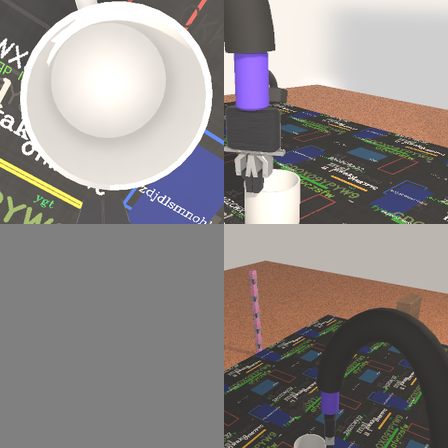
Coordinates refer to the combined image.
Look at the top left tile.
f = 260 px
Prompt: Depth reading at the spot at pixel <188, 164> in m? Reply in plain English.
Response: Seen from the camera, the spot at pixel <188, 164> lies at a depth of 0.221 m.

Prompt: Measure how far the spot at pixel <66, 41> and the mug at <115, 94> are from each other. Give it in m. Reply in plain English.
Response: The distance from the spot at pixel <66, 41> to the mug at <115, 94> is 0.053 m.

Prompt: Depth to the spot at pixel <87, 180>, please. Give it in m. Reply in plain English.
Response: The spot at pixel <87, 180> has a depth from the camera of 0.135 m.

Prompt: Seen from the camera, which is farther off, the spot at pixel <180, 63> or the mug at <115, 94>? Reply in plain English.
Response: Between the spot at pixel <180, 63> and the mug at <115, 94>, the one lying at greater depth is the mug at <115, 94>.

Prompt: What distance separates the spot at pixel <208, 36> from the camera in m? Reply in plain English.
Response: Seen from the camera, the spot at pixel <208, 36> lies at a depth of 0.197 m.

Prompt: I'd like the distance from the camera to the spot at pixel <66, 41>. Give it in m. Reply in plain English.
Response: In this image, the depth of the spot at pixel <66, 41> is roughly 0.187 m.

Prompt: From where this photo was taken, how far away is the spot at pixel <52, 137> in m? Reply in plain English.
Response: The spot at pixel <52, 137> sits 0.151 m from the camera.

